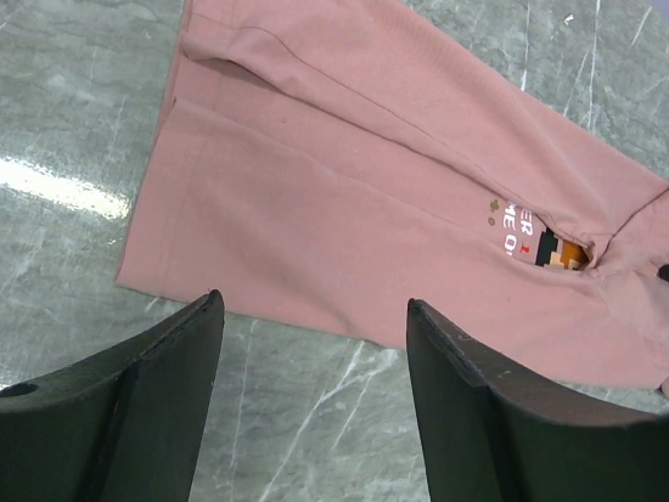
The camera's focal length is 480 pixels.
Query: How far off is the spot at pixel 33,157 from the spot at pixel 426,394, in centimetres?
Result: Somewhere around 23.9 cm.
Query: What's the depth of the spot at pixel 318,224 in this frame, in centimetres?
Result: The depth is 32.5 cm.
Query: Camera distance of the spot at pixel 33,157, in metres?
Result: It's roughly 0.248 m from the lens.
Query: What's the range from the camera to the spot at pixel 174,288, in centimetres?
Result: 28.0 cm from the camera.
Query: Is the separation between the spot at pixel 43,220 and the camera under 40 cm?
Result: Yes
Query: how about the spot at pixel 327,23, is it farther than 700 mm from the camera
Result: No
